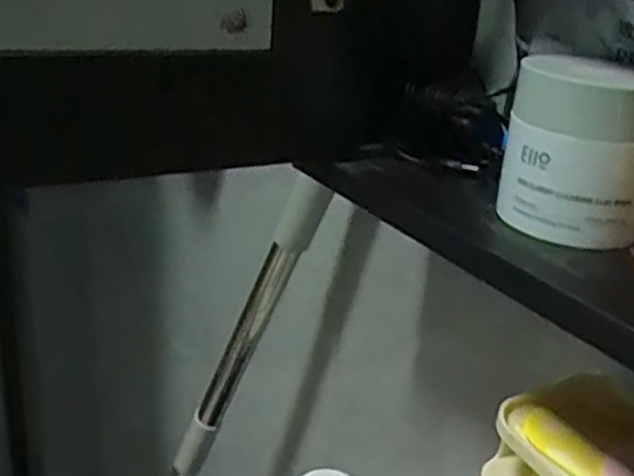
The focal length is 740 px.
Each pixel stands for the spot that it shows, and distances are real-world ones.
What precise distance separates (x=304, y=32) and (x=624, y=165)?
0.175 m

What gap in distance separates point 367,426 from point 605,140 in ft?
1.293

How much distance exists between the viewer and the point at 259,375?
2.668 ft

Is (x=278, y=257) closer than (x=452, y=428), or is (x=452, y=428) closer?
(x=452, y=428)

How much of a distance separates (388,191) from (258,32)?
0.109 m

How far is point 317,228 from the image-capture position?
0.591 meters

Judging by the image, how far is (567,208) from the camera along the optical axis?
32.2cm

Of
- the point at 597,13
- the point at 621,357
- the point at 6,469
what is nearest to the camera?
the point at 621,357

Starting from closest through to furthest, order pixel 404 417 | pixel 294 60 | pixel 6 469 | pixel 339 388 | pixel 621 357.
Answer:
1. pixel 621 357
2. pixel 294 60
3. pixel 404 417
4. pixel 339 388
5. pixel 6 469

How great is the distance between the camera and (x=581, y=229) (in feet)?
1.059

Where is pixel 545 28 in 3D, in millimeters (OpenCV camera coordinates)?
(122, -112, 391)

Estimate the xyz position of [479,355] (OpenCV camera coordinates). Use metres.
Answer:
(0.113, 0.081, 0.508)

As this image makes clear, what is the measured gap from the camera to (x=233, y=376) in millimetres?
685

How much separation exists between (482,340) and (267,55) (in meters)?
0.245

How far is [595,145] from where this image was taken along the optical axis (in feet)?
1.021

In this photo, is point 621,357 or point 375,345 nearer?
point 621,357

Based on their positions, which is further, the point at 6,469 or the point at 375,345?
the point at 6,469

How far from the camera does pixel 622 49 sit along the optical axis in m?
0.355

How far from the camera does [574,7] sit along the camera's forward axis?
0.366 metres

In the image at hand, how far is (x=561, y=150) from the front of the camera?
12.48 inches

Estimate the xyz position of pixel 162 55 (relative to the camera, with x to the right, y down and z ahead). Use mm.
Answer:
(-74, -87, 360)

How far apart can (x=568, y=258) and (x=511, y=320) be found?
15.8 cm
